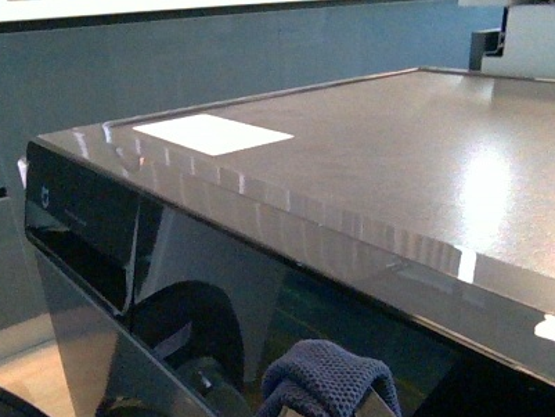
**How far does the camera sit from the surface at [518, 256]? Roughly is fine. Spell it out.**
Two hundred twenty millimetres.

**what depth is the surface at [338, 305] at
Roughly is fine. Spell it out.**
One hundred ninety-six millimetres.

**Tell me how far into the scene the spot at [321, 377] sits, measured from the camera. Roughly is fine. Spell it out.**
Eighty-five millimetres.

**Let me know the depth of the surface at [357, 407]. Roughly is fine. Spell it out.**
Eighty-two millimetres.

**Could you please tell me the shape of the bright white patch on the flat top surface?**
Four-sided, like a slanted rectangle.

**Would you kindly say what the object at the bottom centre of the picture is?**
It looks like a piece of mesh-textured fabric.

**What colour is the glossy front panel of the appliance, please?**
The glossy front panel is black.

